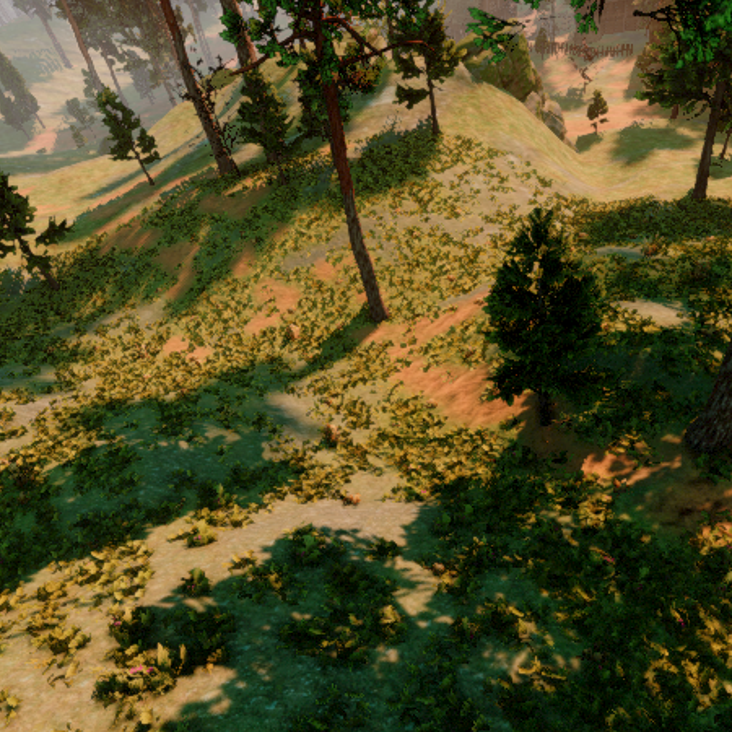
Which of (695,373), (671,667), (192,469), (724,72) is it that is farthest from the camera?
(724,72)

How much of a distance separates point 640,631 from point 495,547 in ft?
10.4

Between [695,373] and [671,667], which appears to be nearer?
[671,667]

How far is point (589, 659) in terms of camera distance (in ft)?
27.0

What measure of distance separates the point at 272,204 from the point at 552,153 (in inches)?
898

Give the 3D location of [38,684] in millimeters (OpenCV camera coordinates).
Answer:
(-4770, 4637, 7086)

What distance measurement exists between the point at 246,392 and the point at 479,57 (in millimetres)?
34672

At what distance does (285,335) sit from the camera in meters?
25.2

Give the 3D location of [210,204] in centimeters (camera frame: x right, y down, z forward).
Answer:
(-951, -968, 3325)

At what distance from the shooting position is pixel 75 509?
43.0 ft

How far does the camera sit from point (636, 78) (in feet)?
214

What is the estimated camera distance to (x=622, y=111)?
58.2 meters

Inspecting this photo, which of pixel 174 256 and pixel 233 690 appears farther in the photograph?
pixel 174 256

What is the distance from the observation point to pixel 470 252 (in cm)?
2737

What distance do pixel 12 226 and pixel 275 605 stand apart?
27557mm

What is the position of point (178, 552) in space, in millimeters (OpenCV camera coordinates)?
(-4197, 4194, 11220)

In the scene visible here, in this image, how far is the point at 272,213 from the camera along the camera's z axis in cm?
3091

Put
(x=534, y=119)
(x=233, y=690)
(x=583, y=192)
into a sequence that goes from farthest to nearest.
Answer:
(x=534, y=119)
(x=583, y=192)
(x=233, y=690)

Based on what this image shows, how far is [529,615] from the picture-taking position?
29.9 ft

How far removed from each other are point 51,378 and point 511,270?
67.2 feet

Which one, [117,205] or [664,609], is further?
[117,205]

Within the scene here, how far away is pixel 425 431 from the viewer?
17.2 metres

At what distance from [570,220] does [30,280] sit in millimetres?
32545
